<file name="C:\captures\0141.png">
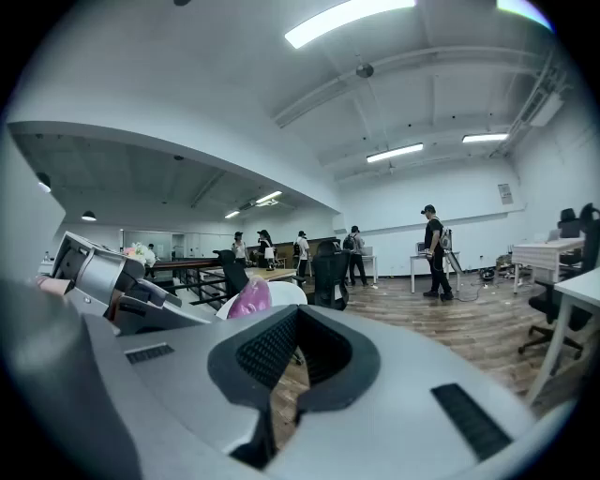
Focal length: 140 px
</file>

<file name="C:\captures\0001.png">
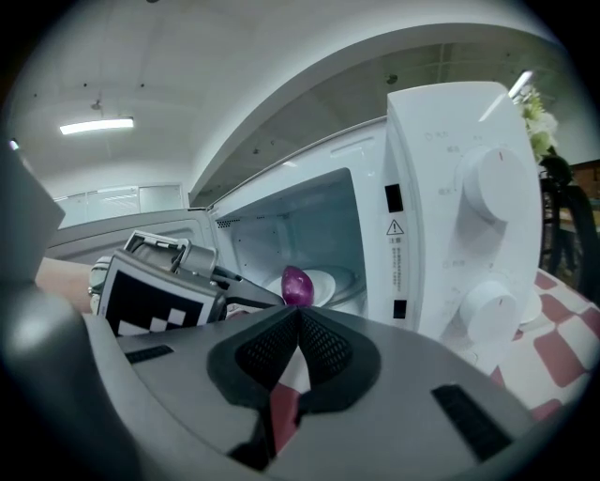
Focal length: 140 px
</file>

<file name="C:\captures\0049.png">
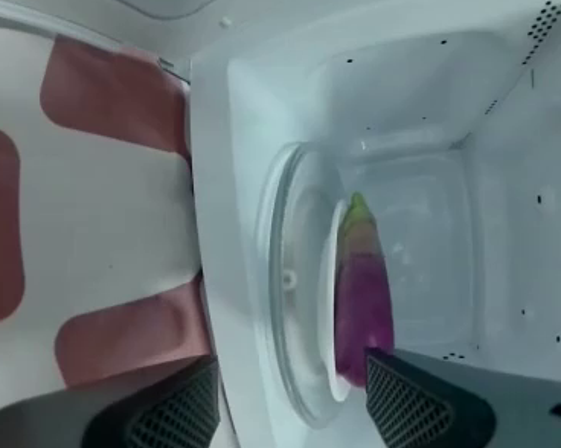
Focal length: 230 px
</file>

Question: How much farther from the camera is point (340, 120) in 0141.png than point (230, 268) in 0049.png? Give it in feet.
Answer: 6.3 ft.

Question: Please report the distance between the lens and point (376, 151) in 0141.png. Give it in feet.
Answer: 8.7 ft.

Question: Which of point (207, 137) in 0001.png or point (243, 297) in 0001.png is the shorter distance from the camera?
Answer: Point (243, 297) in 0001.png.

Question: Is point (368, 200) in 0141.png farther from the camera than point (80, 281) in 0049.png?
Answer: Yes.

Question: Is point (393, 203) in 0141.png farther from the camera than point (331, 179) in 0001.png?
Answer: Yes.

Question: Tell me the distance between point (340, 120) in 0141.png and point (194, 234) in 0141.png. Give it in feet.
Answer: 17.7 ft.

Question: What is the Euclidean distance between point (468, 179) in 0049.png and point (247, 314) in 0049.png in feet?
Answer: 1.0 ft.

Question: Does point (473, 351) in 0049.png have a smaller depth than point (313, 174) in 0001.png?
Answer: No.

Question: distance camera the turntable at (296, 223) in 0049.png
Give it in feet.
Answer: 0.5 ft.

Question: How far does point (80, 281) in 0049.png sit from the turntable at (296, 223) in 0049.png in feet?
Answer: 0.4 ft.

